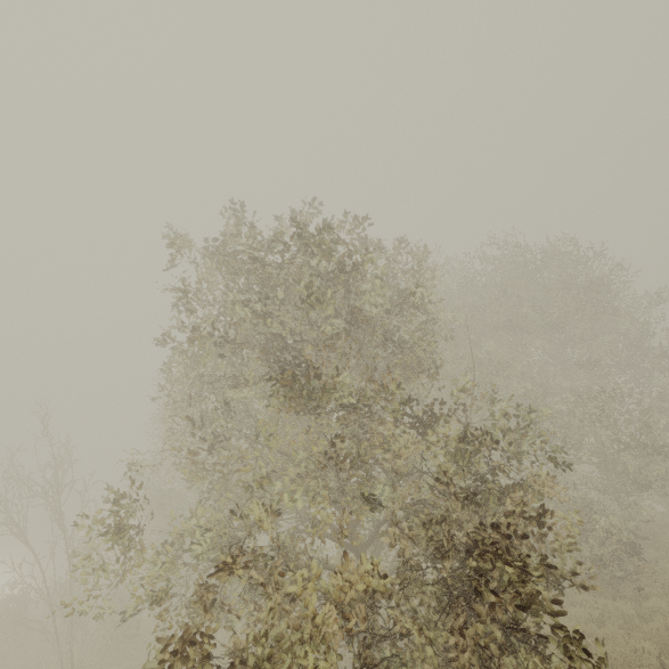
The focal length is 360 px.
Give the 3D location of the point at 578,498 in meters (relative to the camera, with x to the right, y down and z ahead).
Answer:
(10.20, 6.85, 15.01)

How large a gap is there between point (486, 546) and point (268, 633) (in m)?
2.73

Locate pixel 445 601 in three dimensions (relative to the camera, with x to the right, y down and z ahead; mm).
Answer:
(1768, 4254, 5773)

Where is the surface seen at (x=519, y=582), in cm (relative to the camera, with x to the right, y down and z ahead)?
(214, 287, 417)

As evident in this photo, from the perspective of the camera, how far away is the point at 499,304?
17.9 metres

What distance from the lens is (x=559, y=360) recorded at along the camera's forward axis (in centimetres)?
2016

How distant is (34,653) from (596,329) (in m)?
33.3

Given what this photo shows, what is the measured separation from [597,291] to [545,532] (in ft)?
43.5

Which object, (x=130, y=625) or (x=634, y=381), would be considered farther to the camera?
(x=634, y=381)

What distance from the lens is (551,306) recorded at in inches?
667

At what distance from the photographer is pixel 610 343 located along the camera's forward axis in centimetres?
1893

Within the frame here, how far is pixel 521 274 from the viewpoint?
1826cm

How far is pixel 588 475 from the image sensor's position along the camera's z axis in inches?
630

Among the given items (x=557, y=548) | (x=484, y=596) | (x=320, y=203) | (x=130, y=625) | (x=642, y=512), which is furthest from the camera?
(x=130, y=625)

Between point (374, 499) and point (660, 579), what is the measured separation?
1361 cm

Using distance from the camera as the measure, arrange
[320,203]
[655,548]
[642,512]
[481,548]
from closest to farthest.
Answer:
[481,548] < [320,203] < [642,512] < [655,548]

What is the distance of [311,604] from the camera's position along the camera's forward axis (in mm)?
3929

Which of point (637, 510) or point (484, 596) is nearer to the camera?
point (484, 596)

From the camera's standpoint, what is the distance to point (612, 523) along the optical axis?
1267 centimetres

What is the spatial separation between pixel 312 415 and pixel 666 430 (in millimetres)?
17967

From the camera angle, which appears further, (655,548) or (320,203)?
(655,548)

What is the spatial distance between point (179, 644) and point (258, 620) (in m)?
1.29

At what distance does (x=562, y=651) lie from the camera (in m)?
3.95
